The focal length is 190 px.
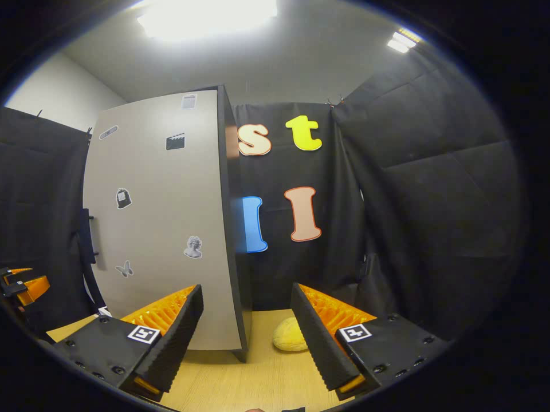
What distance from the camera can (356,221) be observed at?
0.81 metres

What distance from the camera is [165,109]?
13.15 inches

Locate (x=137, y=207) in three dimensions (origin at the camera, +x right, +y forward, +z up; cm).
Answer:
(-29.5, 31.4, -0.2)

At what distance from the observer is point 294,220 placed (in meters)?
0.85

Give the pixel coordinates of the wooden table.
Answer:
(251, 377)

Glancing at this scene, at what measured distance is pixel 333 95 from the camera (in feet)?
3.29

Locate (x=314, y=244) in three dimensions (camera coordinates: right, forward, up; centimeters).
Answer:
(19.1, 84.2, -20.3)

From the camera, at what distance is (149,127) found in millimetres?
325

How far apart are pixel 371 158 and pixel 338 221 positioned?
1.226 feet

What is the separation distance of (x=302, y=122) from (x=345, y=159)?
34.3 centimetres

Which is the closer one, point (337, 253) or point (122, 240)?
point (122, 240)

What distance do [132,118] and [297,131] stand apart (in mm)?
818

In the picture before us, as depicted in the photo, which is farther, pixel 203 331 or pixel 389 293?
pixel 389 293

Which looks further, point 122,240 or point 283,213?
point 283,213

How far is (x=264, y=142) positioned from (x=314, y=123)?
13.18 inches

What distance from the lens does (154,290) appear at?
0.31m

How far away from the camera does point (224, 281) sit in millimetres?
330

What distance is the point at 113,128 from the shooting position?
0.30 metres
